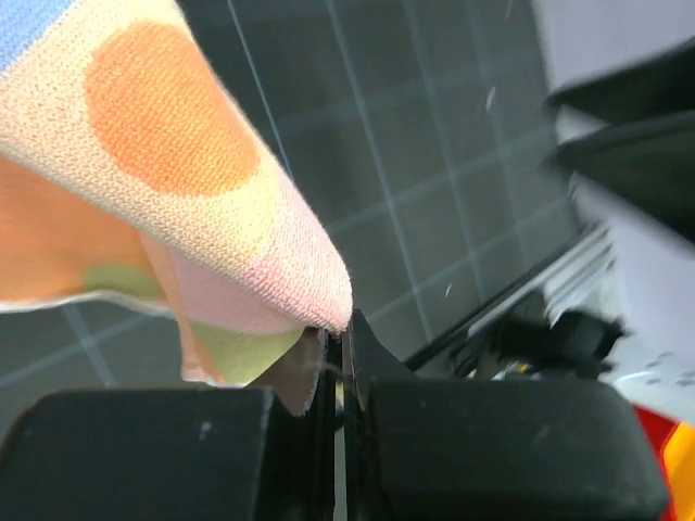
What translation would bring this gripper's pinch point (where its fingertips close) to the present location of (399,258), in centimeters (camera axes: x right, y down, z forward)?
(6.2, -2.3, 34.2)

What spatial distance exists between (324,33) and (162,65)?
386mm

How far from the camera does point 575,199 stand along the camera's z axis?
2.241 ft

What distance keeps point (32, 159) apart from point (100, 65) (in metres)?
0.023

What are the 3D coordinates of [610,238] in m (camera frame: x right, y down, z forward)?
(0.459, -0.043, 0.739)

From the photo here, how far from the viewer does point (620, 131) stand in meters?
0.187

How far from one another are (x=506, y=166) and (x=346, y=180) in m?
0.263

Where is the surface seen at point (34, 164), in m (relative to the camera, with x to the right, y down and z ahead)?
(-0.062, -0.019, 0.083)

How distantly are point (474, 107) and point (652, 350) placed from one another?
1.845ft

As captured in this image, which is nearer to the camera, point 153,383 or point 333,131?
point 153,383

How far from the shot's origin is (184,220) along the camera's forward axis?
92 millimetres

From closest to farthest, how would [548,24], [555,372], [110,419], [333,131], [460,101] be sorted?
[110,419], [333,131], [555,372], [460,101], [548,24]

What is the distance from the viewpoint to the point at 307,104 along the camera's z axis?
1.376 feet

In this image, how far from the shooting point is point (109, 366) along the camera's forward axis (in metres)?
0.338

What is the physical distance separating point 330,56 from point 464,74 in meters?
0.195

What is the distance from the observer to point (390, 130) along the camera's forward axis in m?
0.476

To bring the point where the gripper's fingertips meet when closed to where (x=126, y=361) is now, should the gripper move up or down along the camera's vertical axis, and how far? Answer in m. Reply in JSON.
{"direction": "down", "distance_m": 0.062}

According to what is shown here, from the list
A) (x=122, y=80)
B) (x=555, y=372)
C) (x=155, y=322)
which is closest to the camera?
(x=122, y=80)

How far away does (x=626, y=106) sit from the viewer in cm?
25.8

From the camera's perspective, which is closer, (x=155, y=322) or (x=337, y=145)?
(x=155, y=322)

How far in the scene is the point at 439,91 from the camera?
0.512 metres

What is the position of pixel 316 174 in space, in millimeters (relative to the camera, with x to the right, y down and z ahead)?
(-32, -89, 429)

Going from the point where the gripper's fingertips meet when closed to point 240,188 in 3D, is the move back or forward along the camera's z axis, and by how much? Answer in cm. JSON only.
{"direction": "back", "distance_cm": 5.3}

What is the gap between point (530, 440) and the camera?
1.24 inches

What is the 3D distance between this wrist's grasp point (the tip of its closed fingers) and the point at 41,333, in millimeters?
279

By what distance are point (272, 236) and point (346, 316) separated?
3.7 centimetres

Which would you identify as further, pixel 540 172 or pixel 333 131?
pixel 540 172
